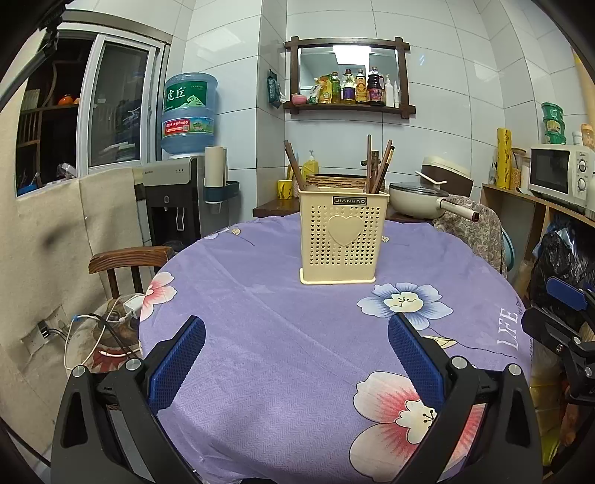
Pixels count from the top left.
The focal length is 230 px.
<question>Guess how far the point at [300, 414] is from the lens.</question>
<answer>16.2 centimeters</answer>
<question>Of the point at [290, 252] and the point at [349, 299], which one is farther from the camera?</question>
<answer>The point at [290, 252]</answer>
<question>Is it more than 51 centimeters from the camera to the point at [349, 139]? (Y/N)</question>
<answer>Y</answer>
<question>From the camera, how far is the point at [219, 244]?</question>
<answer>55.0 centimeters</answer>
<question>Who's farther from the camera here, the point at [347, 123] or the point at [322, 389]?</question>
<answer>The point at [347, 123]</answer>
